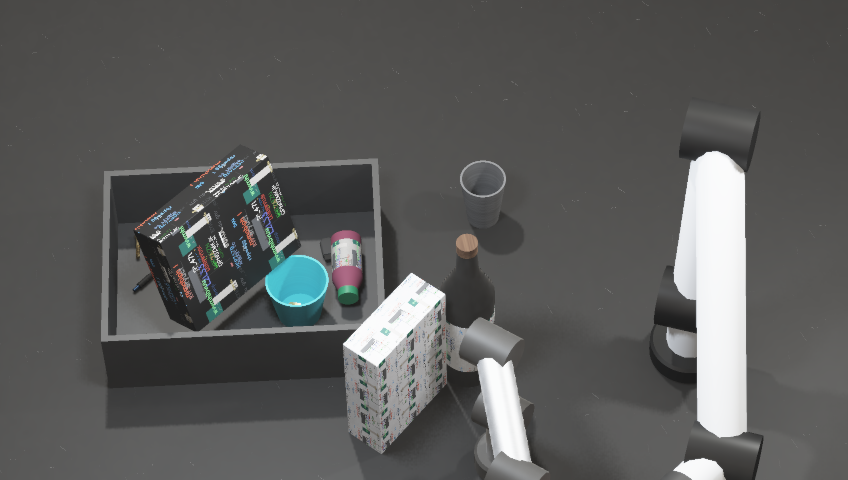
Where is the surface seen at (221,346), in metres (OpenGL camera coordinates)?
(-0.285, -0.150, -4.289)

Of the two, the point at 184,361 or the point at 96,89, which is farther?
the point at 96,89

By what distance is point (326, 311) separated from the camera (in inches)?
174.46

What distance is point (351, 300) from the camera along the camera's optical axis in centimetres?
441.5

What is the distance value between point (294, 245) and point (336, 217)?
6.17 inches

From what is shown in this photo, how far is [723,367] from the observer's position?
405.1 centimetres

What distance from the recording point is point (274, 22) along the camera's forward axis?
4.758m

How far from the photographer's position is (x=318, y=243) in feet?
14.774

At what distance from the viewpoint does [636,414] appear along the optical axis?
4.322 m

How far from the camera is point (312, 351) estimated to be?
169.70 inches

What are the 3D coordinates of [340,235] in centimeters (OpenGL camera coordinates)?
(-12.2, 0.7, -445.1)

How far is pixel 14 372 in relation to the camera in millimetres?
4381

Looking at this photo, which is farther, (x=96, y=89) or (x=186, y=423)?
(x=96, y=89)

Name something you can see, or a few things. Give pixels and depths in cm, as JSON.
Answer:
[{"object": "bottle", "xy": [465, 307], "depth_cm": 419.8}]

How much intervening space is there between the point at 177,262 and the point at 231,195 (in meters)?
0.123

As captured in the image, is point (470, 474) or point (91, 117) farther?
point (91, 117)

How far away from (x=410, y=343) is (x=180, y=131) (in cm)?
66.2

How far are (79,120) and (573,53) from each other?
76.7 centimetres
